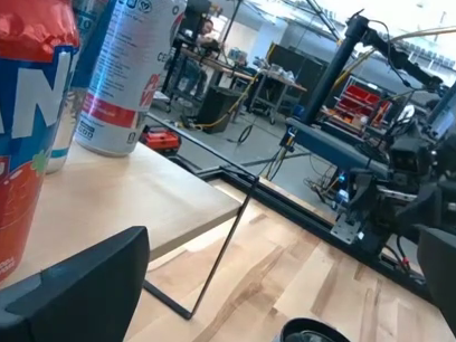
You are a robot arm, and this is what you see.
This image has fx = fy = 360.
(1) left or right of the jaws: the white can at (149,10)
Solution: Left
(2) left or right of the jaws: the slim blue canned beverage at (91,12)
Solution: Left
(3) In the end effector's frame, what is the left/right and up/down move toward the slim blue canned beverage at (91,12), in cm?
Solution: Left 11.4 centimetres / up 7.8 centimetres
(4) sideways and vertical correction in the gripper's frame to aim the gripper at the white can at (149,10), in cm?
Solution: Left 9.1 centimetres / up 8.4 centimetres
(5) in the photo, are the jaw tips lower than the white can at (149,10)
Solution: Yes
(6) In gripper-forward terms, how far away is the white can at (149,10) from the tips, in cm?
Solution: 21.3 centimetres
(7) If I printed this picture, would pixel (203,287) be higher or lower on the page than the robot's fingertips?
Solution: Lower
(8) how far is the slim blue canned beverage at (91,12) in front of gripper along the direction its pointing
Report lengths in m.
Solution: 0.157 metres
